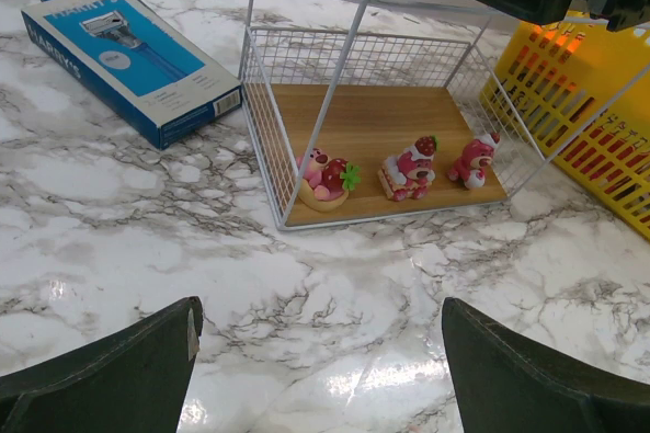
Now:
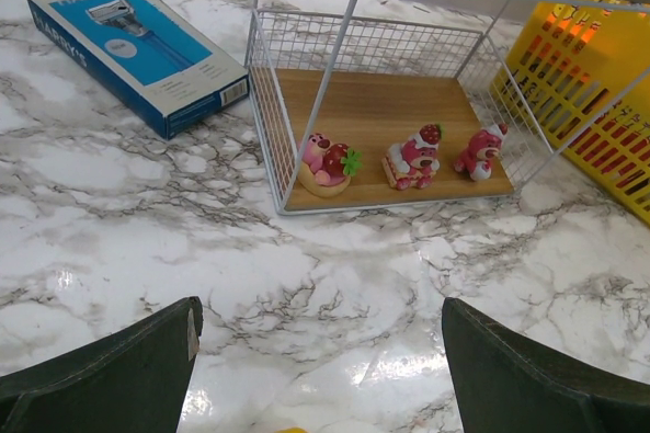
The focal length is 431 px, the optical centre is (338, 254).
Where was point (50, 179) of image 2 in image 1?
[44, 189]
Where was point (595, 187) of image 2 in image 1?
[584, 194]
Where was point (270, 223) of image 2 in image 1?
[263, 231]
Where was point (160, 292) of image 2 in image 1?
[154, 300]
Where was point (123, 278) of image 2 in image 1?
[117, 288]
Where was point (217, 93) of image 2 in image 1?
[210, 104]
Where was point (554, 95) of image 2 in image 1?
[542, 104]
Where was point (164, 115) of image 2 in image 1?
[158, 125]
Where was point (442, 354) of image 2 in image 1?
[435, 359]
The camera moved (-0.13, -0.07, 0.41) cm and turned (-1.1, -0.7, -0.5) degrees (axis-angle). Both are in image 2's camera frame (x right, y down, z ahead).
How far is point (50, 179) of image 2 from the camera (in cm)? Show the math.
In image 1: (44, 189)
Lens distortion: small
With the camera's turn undone = (44, 189) rotated by (1.1, 0.7, 0.5) degrees = (51, 179)
Parallax in x = 51 - 50 = 1 px, too small to triangulate
Depth ≈ 37.1 cm
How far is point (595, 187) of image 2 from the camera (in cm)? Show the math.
In image 1: (584, 194)
Lens distortion: small
With the camera's turn undone = (584, 194) rotated by (1.1, 0.7, 0.5) degrees = (592, 187)
Parallax in x = 592 - 595 = -3 px, too small to triangulate
Depth ≈ 59.8 cm
